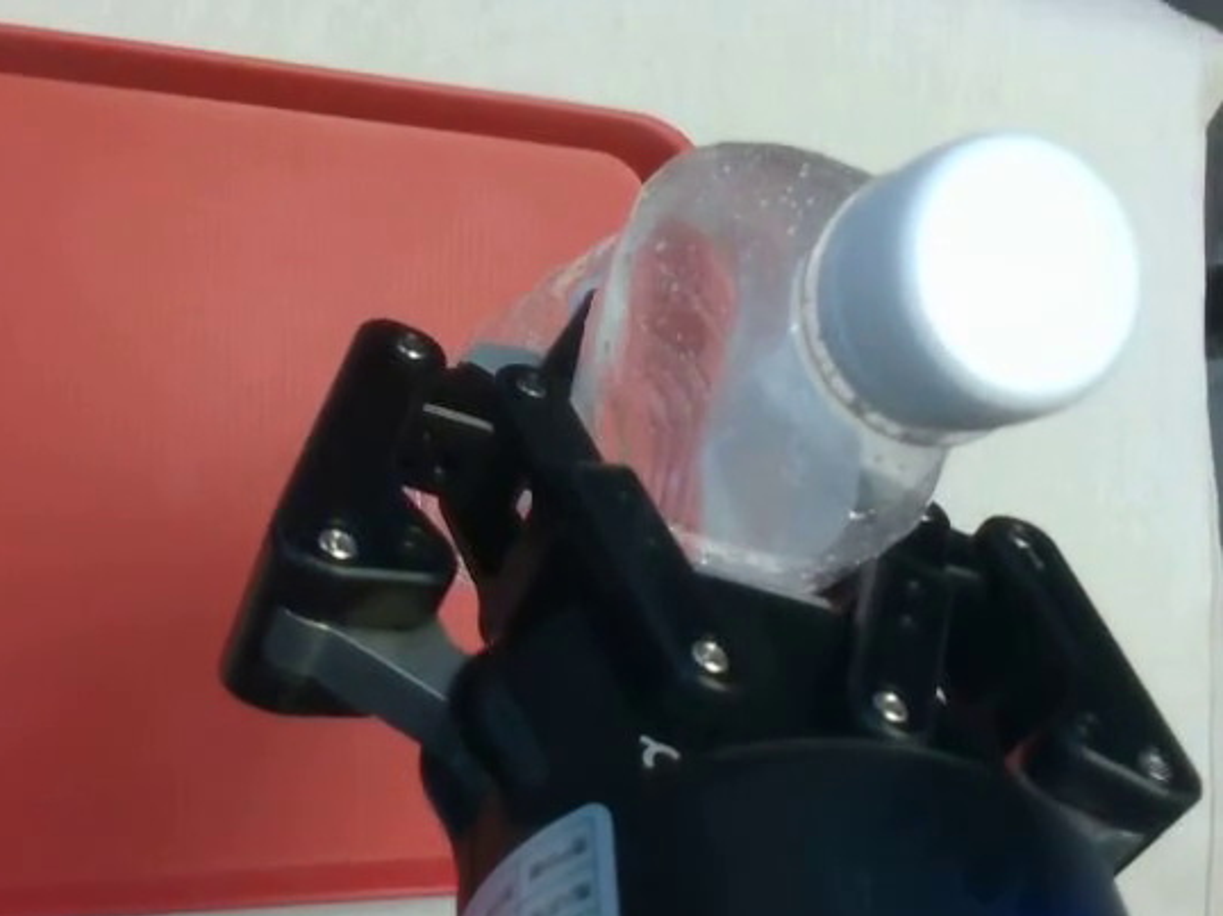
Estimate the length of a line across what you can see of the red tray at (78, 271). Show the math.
Physical size ≈ 26.1 cm
Edges: (225, 60), (225, 905)
Apparent size = 905 - 60 = 845 px
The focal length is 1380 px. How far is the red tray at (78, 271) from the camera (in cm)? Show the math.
Distance from the camera = focal length * physical size / apparent size = 1380 * 26.1 / 845 = 42.6 cm
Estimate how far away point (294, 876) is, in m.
0.436
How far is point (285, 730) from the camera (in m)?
0.439
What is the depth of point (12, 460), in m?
0.416
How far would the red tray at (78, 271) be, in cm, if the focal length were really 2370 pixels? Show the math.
Distance from the camera = focal length * physical size / apparent size = 2370 * 26.1 / 845 = 73.2 cm
